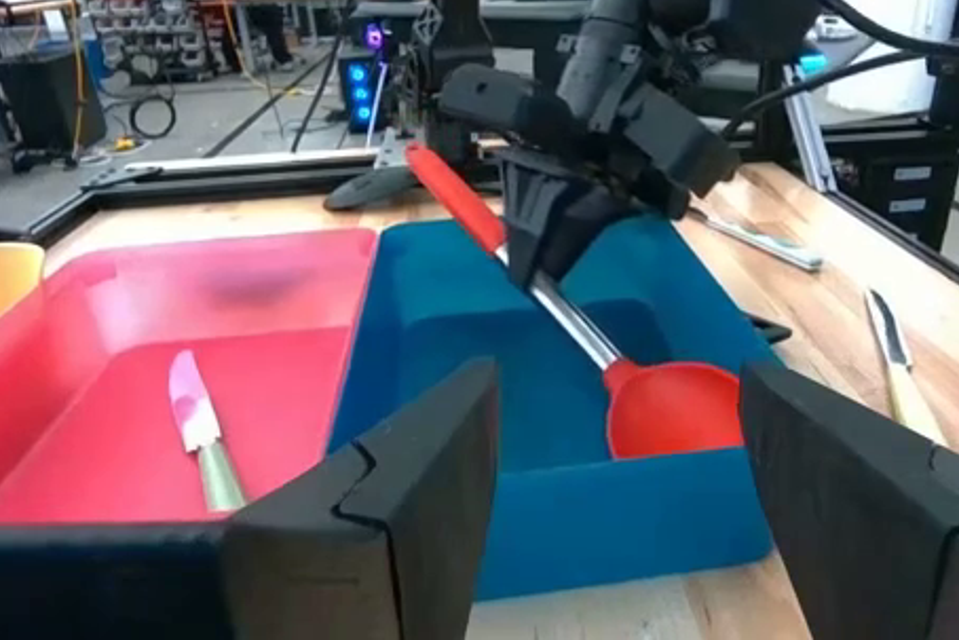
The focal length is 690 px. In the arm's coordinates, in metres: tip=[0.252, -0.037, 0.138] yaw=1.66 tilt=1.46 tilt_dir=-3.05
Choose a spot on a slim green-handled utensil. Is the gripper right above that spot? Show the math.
Slim green-handled utensil: at (189, 400)
Going straight down, the gripper lands: below the image
Gap right in the image ≈ -0.233 m
Gap up in the image ≈ 0.234 m
Image right, in the arm's axes = (cos(yaw), sin(yaw)) = (cos(1.66), sin(1.66)) = (-0.089, 0.996)
Image up, in the arm's axes = (-sin(yaw), cos(yaw)) = (-0.996, -0.089)
Move = gap right × image right + gap up × image up = -0.233 × (-0.089, 0.996) + 0.234 × (-0.996, -0.089) = (-0.212, -0.253) m
Goal = tip + move = (0.252, -0.037) + (-0.212, -0.253) = (0.040, -0.290) m
Distance to move = √((-0.212)² + (-0.253)²) = 0.330 m
Lined up (within 0.02 m)? 0.330 ≥ 0.02, so no
